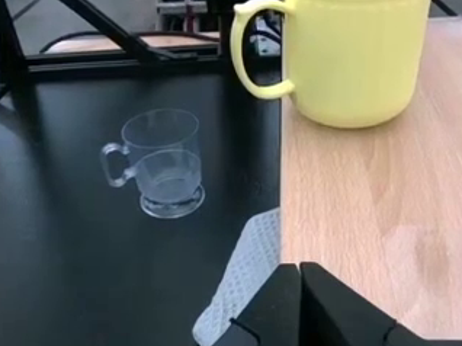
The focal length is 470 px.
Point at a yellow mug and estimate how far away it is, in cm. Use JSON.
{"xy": [355, 37], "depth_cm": 25.2}
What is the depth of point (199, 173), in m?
0.471
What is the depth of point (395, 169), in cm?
26.3
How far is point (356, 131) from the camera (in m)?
0.299
